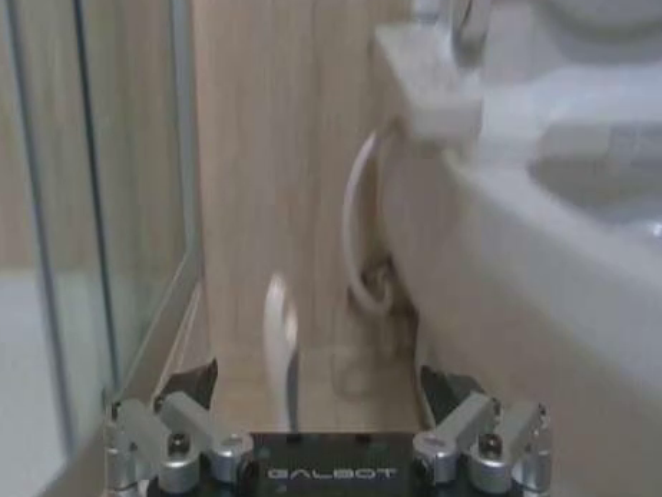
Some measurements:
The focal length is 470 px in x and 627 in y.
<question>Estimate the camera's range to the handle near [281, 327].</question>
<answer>0.315 meters</answer>
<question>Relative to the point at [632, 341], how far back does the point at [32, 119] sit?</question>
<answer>0.101 meters</answer>
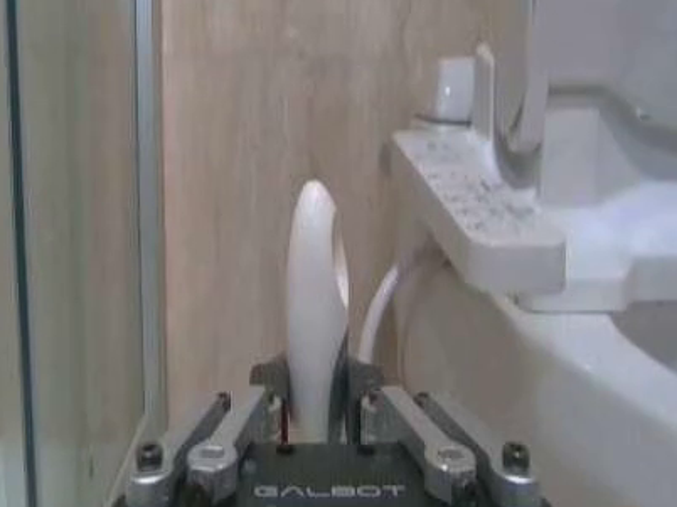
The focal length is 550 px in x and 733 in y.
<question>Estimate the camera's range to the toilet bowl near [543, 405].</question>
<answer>0.434 meters</answer>
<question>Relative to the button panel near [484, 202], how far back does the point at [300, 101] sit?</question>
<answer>0.402 meters</answer>
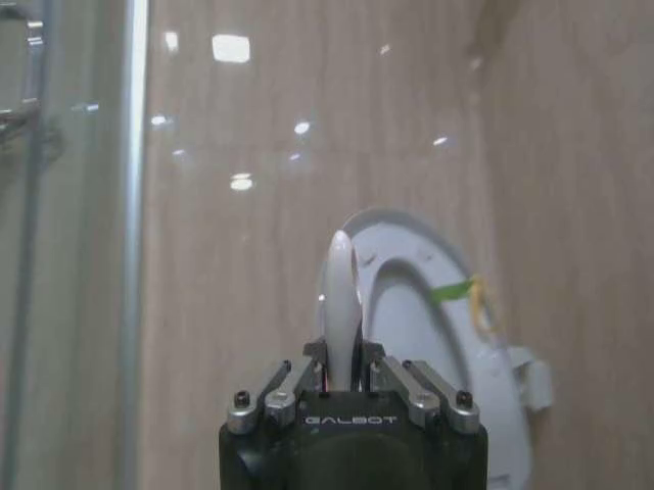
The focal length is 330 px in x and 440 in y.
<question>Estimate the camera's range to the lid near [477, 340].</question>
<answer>0.661 meters</answer>
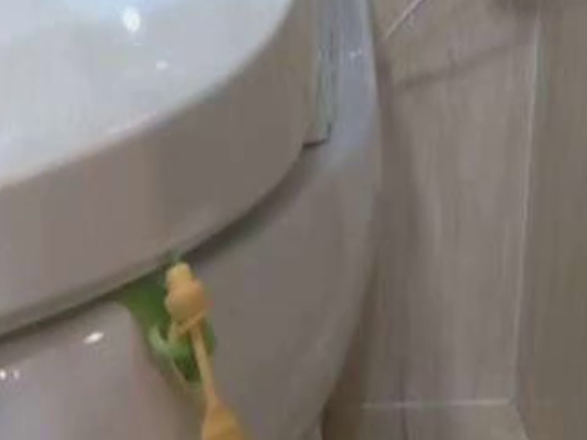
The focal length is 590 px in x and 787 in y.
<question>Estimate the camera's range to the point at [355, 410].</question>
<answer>0.926 meters</answer>
